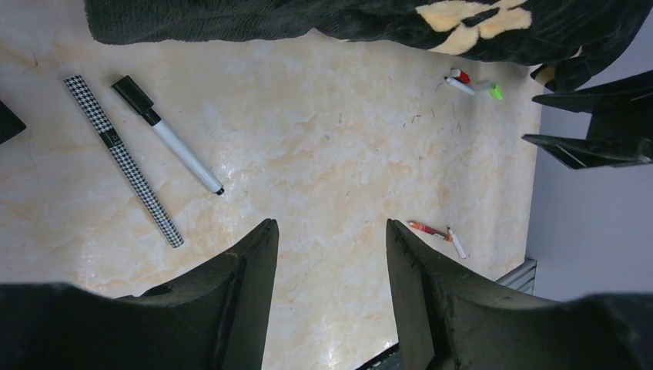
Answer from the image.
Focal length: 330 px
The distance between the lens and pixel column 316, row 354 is 15 inches.
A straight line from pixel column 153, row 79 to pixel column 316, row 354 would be 13 inches long.
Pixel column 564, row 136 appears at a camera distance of 30 inches.
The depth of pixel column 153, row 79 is 9 inches.
